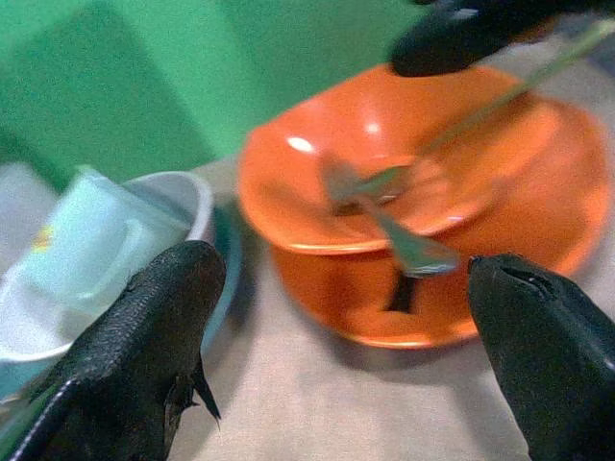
What's the range from the camera to pixel <307, 391>, in cm?
Answer: 20.6
Camera distance of pixel <197, 351>, in cm?
Answer: 8.5
From pixel <591, 216>, how far is pixel <77, 87>, in cm?
Answer: 41.3
